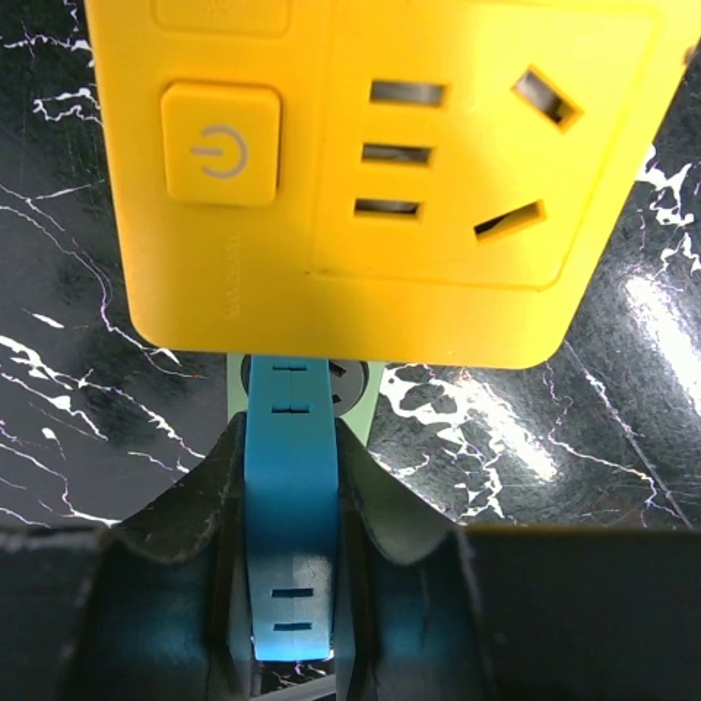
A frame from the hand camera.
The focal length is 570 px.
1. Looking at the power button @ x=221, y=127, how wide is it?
Roughly 1.2 cm.
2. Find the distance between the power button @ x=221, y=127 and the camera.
Around 5.8 cm.
